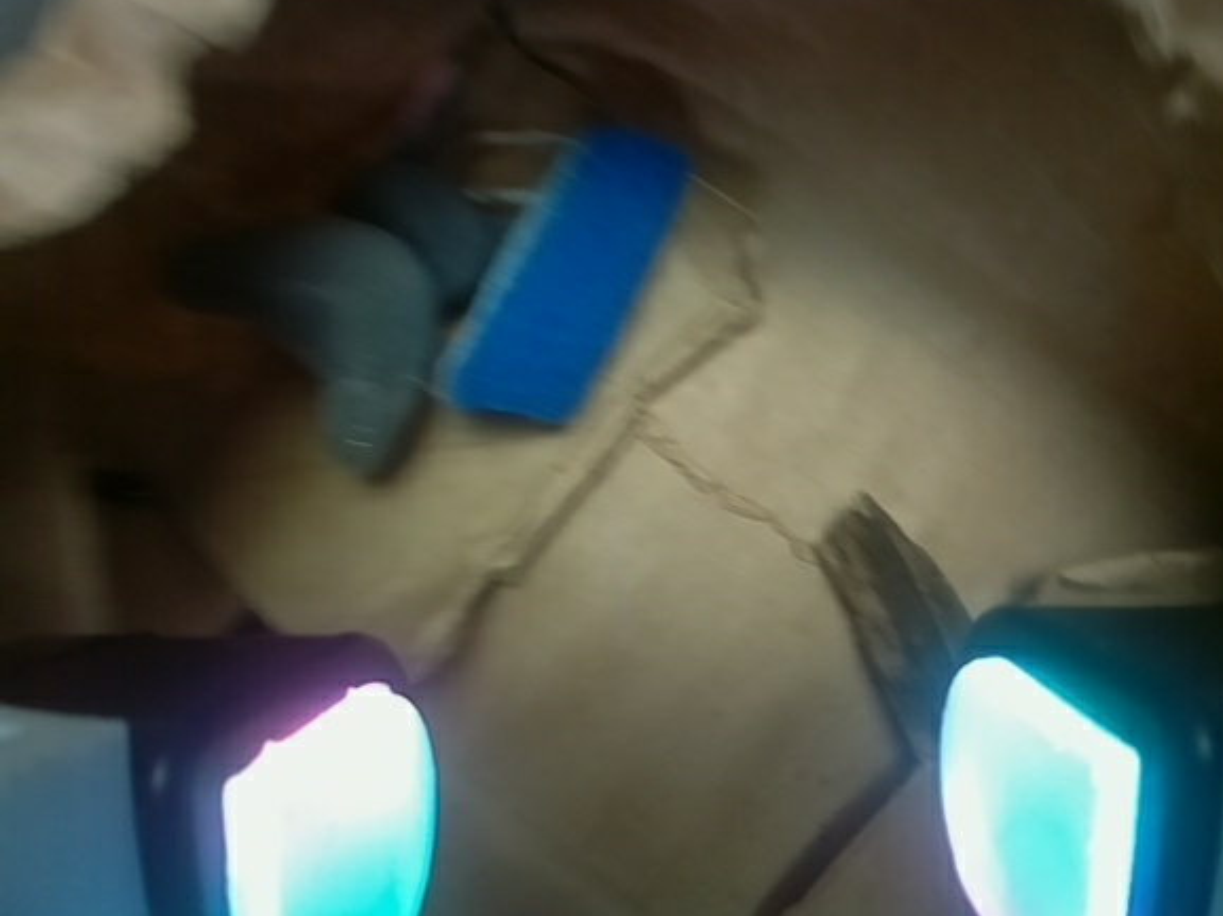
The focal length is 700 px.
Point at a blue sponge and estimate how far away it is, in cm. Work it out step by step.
Location: (530, 352)
Endpoints: (499, 412), (638, 134)
Apparent size = sqrt((638 - 499)**2 + (412 - 134)**2) = 311 px
Real size ~ 6.7 cm
Depth = focal length * real size / apparent size = 700 * 6.7 / 311 = 15.1 cm
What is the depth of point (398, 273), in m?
0.14
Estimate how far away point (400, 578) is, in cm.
16.2
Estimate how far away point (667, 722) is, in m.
0.16
